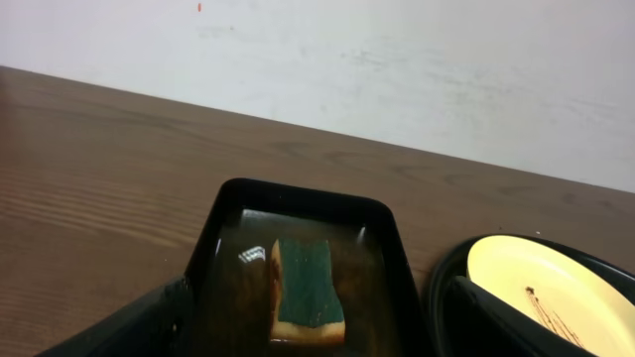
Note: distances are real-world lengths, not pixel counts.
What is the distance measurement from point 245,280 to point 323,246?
0.250 feet

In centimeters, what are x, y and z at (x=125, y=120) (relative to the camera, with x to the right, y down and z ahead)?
(-29.9, -9.0, 49.1)

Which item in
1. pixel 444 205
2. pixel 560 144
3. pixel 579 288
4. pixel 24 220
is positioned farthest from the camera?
pixel 560 144

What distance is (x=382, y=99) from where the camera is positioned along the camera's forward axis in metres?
0.584

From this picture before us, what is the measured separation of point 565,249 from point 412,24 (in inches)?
15.47

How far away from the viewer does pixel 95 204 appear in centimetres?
33.0

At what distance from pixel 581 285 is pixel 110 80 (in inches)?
29.93

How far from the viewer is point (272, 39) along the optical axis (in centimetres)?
52.6

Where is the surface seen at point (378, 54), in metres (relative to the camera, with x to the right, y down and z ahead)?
(0.099, -0.210, 0.540)

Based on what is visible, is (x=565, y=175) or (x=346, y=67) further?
(x=565, y=175)

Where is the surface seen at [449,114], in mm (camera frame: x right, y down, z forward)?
(244, -121, 601)

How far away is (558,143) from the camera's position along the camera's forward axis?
2.093ft

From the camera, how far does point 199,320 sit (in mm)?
245

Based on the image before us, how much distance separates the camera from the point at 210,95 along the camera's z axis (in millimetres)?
581

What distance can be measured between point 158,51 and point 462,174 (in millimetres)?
566

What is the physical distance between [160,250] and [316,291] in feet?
0.500

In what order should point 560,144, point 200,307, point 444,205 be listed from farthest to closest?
1. point 560,144
2. point 444,205
3. point 200,307

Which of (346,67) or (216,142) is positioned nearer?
(216,142)

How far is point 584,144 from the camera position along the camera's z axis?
2.098 feet

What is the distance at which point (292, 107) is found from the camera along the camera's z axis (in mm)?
589

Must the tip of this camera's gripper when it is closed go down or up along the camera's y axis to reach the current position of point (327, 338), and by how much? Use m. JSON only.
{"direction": "down", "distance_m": 0.084}

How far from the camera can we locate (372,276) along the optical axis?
0.320 metres

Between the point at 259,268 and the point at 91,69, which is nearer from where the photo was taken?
the point at 259,268

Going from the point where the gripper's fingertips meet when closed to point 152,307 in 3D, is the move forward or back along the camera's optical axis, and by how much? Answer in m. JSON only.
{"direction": "back", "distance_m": 0.021}

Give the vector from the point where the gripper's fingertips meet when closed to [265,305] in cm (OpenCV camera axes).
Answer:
(-4.4, 7.2, 17.3)

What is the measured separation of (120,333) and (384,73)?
0.561m

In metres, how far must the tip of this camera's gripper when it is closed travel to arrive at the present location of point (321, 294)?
0.172
